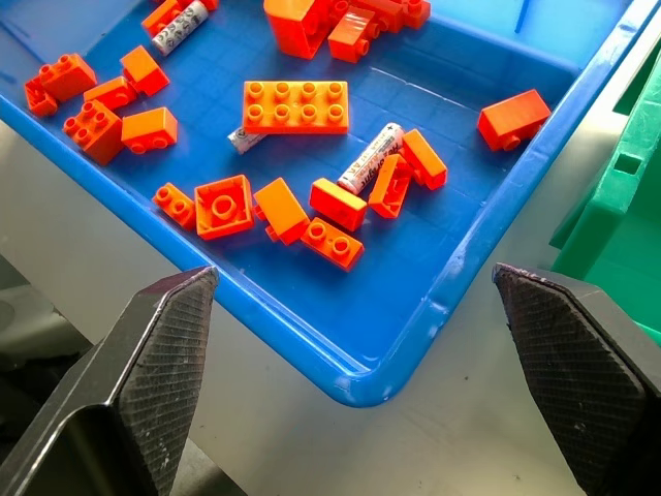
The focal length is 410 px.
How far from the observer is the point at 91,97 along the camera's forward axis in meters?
0.26

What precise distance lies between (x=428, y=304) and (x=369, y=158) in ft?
0.32

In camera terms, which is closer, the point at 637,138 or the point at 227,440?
the point at 637,138

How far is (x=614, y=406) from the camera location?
0.06 meters

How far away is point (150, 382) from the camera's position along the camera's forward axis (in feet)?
0.21

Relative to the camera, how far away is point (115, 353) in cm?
6.2

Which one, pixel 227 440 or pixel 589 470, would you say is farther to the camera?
pixel 227 440

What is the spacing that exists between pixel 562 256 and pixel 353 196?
0.10 meters

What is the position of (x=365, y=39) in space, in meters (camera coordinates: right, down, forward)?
(0.025, -0.132, 0.257)

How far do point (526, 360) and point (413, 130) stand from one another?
6.08 inches

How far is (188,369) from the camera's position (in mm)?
80

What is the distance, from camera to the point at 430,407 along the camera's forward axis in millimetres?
182

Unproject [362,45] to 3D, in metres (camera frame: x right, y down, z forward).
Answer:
(0.023, -0.126, 0.253)

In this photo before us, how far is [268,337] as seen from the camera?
14.6 centimetres

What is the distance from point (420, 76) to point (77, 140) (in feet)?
0.70

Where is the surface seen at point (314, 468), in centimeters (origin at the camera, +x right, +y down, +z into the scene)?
(-0.5, 10.0, 18.4)

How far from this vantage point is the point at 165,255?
0.17m

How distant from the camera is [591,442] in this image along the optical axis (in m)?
0.07

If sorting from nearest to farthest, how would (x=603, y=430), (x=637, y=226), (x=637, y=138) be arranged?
(x=603, y=430) → (x=637, y=138) → (x=637, y=226)

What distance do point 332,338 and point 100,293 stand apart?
0.14 meters

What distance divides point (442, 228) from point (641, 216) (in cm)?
9.1

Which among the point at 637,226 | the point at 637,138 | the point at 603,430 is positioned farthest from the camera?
the point at 637,226

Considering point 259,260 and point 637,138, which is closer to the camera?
point 637,138
